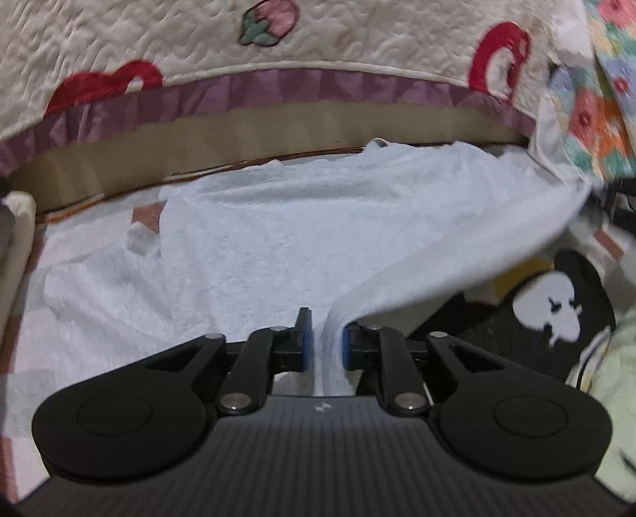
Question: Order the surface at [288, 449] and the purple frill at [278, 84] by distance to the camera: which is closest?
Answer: the surface at [288, 449]

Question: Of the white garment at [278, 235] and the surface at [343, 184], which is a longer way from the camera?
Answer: the surface at [343, 184]

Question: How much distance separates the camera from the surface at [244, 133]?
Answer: roughly 35.9 cm

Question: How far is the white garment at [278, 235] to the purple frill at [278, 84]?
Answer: roughly 19.8 cm

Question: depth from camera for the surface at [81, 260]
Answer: roughly 23.9 cm

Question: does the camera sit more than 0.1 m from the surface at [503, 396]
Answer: nope

